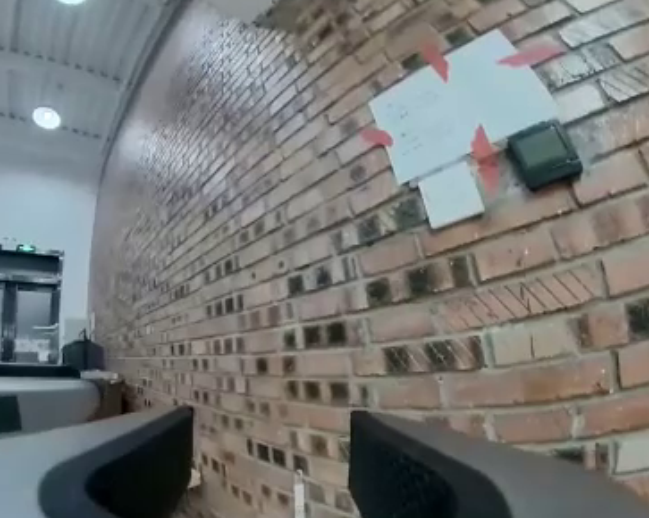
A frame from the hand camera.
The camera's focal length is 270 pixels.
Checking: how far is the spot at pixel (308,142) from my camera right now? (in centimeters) It's roughly 64.1 centimeters from the lens.
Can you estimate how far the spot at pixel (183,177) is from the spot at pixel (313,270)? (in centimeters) That's roughly 92.4 centimeters.
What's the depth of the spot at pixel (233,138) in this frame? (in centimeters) Looks like 87.3 centimeters.
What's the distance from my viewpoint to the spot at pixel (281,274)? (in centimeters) 64.2 centimeters from the camera.
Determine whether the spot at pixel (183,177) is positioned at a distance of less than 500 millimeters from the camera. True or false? false
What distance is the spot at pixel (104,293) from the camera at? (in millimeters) Depth: 2346 millimeters.
